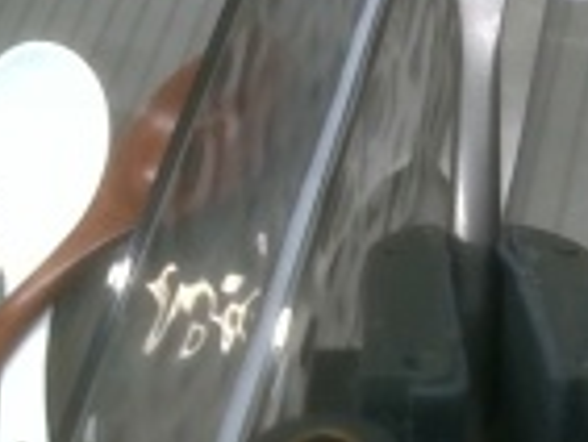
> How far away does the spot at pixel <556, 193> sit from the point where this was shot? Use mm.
241 mm
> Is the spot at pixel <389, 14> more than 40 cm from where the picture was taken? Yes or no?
No
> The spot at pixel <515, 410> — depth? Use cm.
8.4 cm
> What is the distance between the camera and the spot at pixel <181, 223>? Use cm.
19.5 cm
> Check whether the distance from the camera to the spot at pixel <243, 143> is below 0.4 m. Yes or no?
Yes
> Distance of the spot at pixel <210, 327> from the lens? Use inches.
8.6 in
